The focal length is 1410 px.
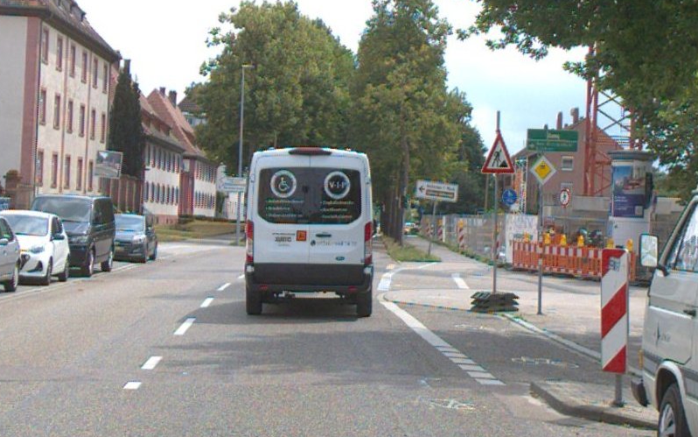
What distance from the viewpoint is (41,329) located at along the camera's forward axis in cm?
1862

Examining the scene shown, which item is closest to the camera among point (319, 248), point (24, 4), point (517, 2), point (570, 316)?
point (517, 2)

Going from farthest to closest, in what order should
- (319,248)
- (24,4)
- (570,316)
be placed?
(24,4), (570,316), (319,248)

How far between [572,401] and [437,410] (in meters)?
1.24

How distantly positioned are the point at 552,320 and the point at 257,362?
10.3 m

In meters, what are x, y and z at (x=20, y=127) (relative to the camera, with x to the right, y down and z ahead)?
(-18.18, -4.80, 77.75)

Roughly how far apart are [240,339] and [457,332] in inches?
148

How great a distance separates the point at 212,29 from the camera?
7755 cm

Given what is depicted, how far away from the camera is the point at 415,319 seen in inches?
874

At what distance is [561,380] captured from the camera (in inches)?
530

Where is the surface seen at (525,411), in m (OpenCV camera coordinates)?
(1.46, 1.52, 11.78)

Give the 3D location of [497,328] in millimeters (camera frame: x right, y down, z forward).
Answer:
(2263, 1600, 21611)

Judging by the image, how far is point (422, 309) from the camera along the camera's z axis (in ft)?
82.3

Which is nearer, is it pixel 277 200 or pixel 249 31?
pixel 277 200

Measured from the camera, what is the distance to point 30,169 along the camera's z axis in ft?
255

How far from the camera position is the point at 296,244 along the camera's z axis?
21.0m

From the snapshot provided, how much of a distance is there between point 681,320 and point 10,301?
17611 millimetres

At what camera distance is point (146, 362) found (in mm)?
14837

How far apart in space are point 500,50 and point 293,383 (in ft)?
32.0

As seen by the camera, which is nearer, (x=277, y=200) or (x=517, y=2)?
(x=517, y=2)

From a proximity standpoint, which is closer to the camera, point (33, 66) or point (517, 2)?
point (517, 2)

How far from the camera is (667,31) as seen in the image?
2006 centimetres

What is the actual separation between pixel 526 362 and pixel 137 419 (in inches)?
264
